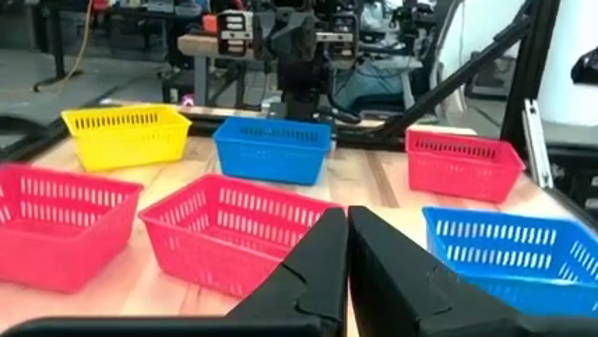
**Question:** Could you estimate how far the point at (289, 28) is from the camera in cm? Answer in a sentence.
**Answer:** It's roughly 55.1 cm from the lens.

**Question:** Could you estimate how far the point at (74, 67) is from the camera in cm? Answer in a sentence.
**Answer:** It's roughly 360.1 cm from the lens.

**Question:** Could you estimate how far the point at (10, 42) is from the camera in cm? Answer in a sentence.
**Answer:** It's roughly 359.9 cm from the lens.

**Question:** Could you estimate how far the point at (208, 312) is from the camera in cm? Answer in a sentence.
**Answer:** It's roughly 35.8 cm from the lens.

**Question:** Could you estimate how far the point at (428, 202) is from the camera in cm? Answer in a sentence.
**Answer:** It's roughly 58.3 cm from the lens.

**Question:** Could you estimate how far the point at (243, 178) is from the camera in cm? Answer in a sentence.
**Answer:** It's roughly 61.3 cm from the lens.

